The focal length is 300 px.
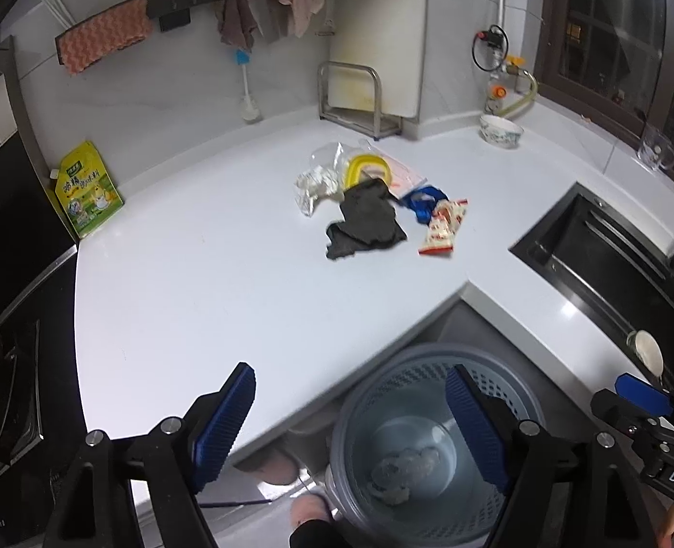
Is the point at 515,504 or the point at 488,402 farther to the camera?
the point at 488,402

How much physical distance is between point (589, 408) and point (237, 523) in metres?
1.037

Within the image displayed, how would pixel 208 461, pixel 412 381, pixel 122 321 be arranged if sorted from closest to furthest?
pixel 208 461, pixel 122 321, pixel 412 381

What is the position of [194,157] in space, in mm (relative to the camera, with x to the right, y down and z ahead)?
(-321, -263, 568)

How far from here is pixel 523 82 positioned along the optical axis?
55.0 centimetres

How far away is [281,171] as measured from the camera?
0.509m

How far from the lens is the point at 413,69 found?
0.438 m

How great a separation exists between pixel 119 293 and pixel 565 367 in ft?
1.893

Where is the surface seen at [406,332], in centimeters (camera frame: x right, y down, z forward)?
(7.1, 6.0, 29.1)

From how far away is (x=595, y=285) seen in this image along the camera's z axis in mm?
522

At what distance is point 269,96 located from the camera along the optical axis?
590 mm

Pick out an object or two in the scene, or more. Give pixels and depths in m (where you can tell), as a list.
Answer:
- dark cloth (367, 224): 0.355 m
- yellow ring (365, 162)
- red-and-white snack wrapper (442, 229): 0.341 m
- blue scrap (422, 203): 0.387 m
- green pouch (87, 191)

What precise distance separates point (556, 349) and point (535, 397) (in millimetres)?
75

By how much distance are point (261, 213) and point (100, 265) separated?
0.297m

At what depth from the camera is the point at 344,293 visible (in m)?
0.319

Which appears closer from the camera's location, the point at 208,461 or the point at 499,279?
the point at 208,461

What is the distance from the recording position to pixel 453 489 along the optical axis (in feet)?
1.263

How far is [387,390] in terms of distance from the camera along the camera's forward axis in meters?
0.367
